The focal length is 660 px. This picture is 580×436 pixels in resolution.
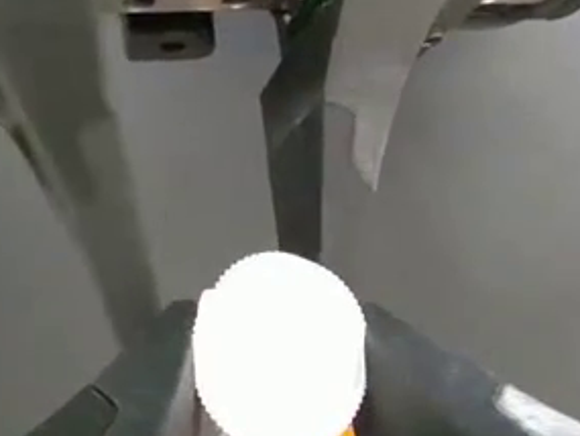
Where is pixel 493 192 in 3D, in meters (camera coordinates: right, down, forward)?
(0.106, -0.013, 0.362)

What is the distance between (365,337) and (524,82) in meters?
0.321

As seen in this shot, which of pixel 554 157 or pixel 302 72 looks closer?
pixel 302 72

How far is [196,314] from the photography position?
0.098 meters

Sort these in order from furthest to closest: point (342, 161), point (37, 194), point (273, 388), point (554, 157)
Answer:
point (37, 194), point (554, 157), point (342, 161), point (273, 388)

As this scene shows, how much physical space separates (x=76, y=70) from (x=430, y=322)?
0.897 feet

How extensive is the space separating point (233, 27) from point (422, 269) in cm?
19.1

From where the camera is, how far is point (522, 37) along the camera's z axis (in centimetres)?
38.6

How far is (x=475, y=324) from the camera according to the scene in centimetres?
34.2

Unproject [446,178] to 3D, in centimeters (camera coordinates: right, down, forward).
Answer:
(8.3, -2.1, 36.8)

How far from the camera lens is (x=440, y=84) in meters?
0.385

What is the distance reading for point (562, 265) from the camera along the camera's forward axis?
0.345 metres

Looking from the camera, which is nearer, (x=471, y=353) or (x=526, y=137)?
(x=471, y=353)

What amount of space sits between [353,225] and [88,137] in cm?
5.1

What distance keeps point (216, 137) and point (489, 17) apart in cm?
23.8

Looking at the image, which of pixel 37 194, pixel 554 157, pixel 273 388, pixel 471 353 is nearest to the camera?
pixel 273 388

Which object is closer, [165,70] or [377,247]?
[377,247]

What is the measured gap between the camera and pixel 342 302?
0.307ft

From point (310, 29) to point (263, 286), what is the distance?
0.061m

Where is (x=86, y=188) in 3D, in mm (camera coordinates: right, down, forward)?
(-34, -5, 109)

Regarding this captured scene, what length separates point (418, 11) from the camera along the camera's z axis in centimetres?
12.1

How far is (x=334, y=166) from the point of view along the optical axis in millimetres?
124

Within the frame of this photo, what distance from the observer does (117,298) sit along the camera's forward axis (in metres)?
0.110
